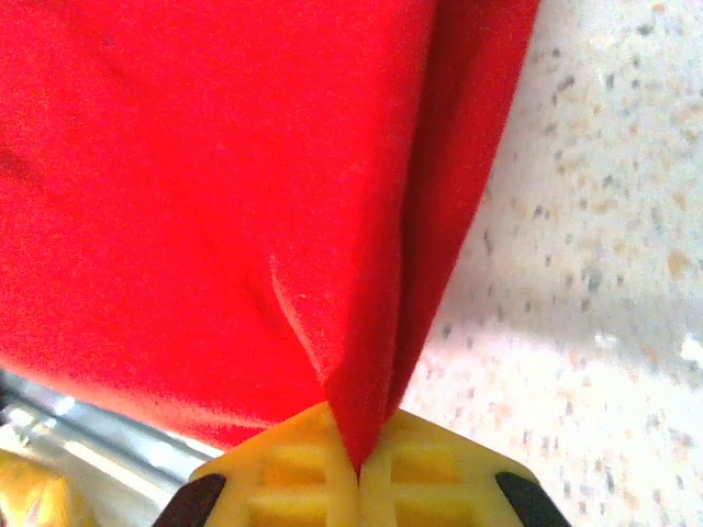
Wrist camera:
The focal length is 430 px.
Would you say the surface at (2, 178) or the surface at (198, 19) is farther from the camera?
=> The surface at (2, 178)
Let me check the distance from the surface at (417, 436) to the surface at (108, 278).
=> 0.125 meters
Please report the distance between the lens and the surface at (135, 79).
=> 0.127 meters
